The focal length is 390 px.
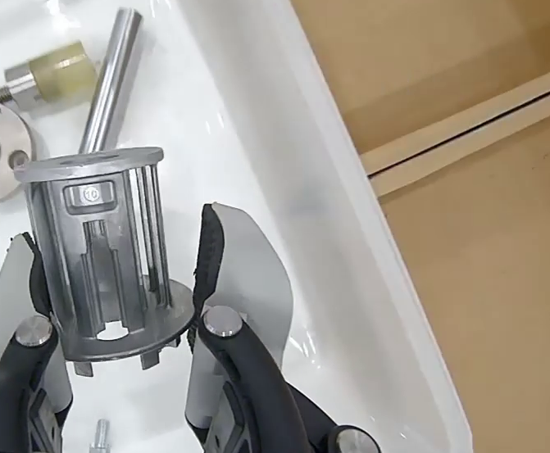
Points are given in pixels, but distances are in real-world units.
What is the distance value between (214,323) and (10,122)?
17.2 centimetres

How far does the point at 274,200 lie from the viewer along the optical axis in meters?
0.23

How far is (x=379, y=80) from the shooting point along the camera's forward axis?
245 millimetres

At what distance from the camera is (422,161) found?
18.1cm

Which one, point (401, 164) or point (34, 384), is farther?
point (401, 164)

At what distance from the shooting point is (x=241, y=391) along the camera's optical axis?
7.7 centimetres

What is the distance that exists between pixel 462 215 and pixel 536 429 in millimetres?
139

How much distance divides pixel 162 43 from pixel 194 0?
0.03 meters

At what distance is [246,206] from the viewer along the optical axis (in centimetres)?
23.1

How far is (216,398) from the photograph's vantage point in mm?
89

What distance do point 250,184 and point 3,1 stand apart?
0.593 feet

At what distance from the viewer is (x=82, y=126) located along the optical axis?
207 millimetres

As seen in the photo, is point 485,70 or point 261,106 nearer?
point 261,106

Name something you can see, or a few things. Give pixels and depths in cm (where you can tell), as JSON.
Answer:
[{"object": "white bin", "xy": [326, 166]}, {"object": "slotted metal cylinder", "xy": [90, 192], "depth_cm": 9.3}]

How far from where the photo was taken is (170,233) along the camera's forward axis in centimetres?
22.1

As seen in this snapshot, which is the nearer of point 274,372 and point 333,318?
point 274,372

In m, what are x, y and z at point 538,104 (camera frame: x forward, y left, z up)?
(0.193, -0.111, 0.052)

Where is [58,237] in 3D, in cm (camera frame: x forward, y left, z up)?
(9.3, 5.7, -0.3)
